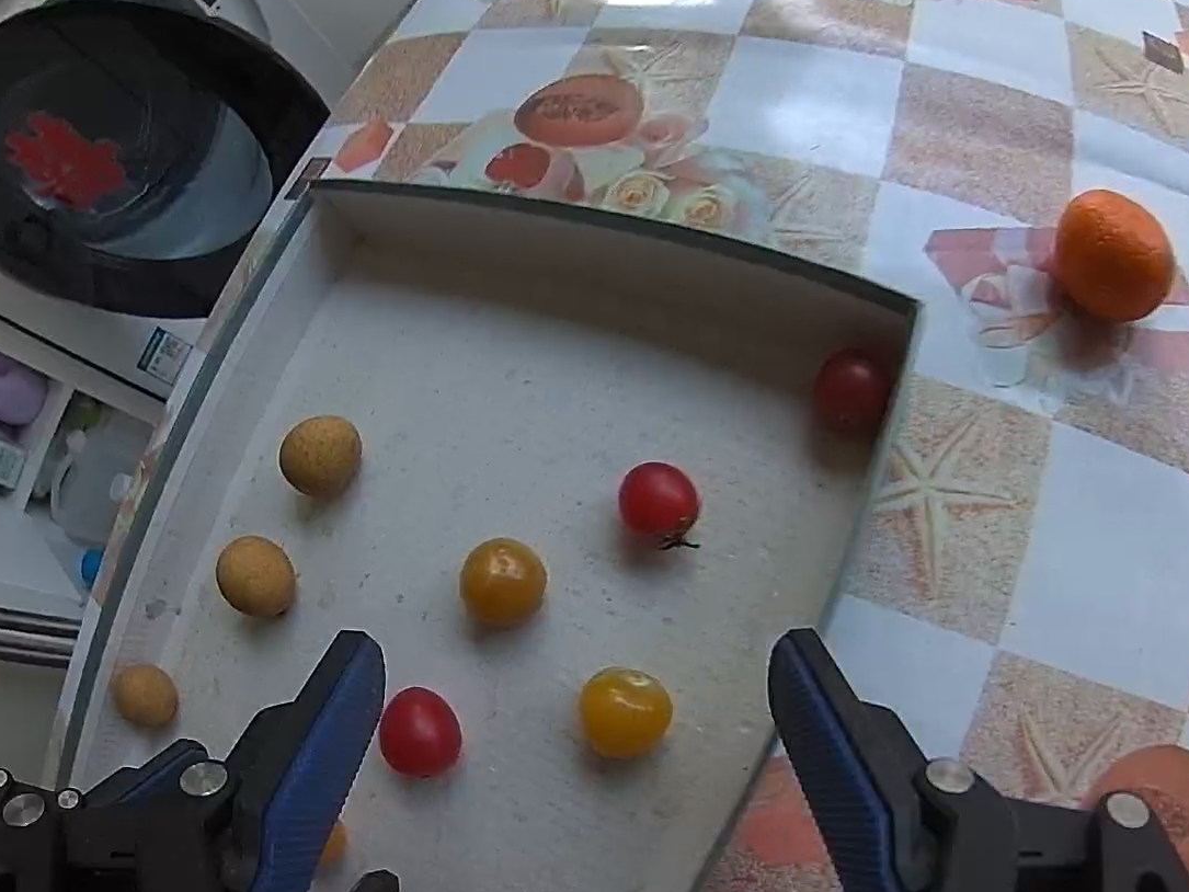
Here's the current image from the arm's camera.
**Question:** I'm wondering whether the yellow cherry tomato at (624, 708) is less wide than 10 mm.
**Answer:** no

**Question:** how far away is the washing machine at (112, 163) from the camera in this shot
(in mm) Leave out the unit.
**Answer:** 465

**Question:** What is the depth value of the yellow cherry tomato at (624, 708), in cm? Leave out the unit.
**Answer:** 15

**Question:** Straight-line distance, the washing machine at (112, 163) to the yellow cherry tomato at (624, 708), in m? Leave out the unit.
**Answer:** 0.64

